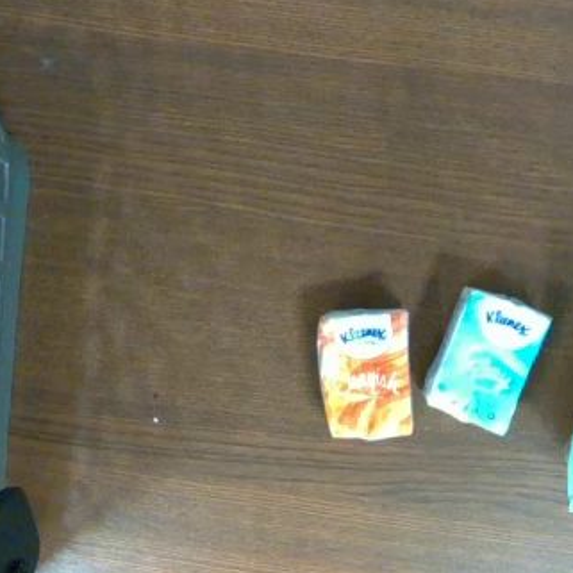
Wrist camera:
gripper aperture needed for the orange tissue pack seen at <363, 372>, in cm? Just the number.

5.3

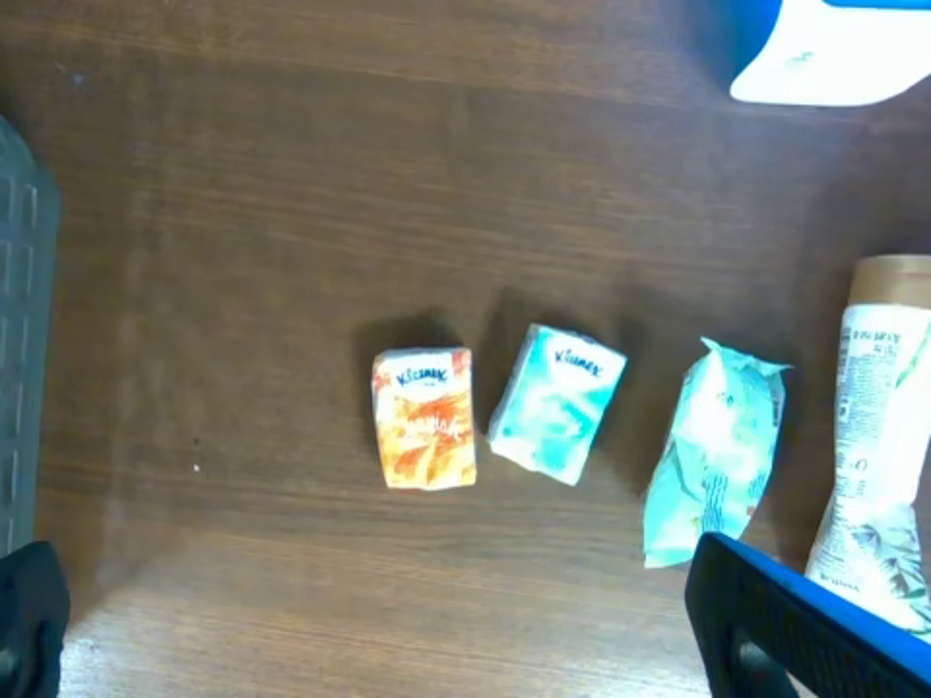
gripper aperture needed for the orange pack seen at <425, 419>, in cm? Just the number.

5.3

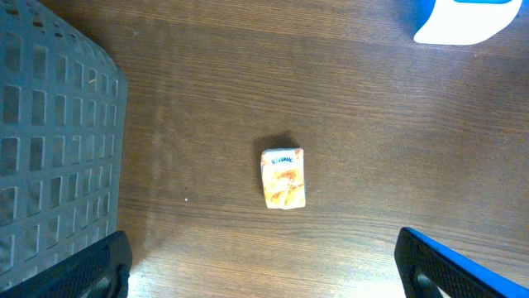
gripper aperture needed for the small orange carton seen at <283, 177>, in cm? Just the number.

5.4

